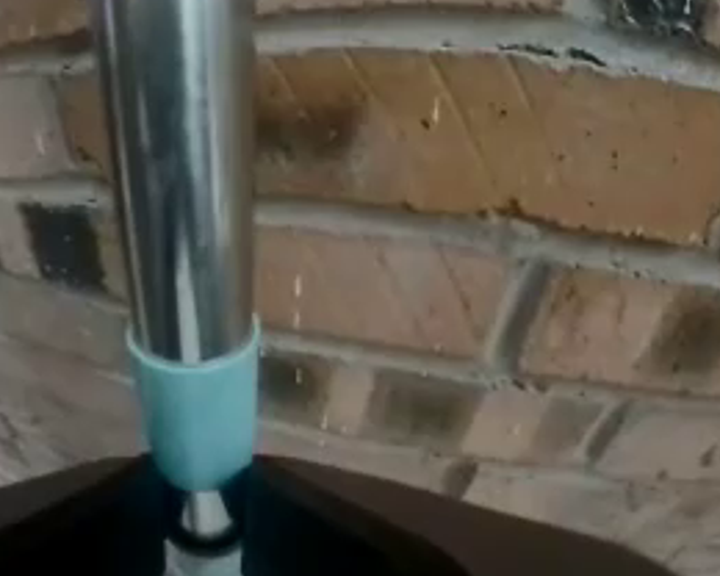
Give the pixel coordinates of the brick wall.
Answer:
(624, 142)

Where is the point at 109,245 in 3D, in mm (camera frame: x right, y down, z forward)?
(-110, -19, 162)

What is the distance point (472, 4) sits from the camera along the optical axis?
0.104 meters

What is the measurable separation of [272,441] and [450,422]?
0.096 meters

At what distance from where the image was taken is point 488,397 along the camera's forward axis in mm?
186

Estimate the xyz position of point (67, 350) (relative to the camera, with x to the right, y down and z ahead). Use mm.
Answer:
(-175, 43, 214)

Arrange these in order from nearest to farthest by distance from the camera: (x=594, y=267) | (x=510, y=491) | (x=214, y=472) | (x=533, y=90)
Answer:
(x=214, y=472), (x=533, y=90), (x=594, y=267), (x=510, y=491)

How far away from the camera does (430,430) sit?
20.3cm

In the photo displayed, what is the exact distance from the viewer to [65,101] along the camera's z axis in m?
0.125

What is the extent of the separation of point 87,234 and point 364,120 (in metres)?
0.132

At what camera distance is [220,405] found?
8.1cm

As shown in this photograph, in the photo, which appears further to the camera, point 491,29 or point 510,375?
point 510,375

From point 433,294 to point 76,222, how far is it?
0.511 feet

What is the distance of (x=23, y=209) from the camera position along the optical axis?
0.156 meters

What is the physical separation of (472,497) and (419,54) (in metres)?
0.219

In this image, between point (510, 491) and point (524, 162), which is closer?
point (524, 162)

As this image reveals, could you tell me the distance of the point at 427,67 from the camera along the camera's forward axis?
115mm

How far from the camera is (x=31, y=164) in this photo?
0.464 feet
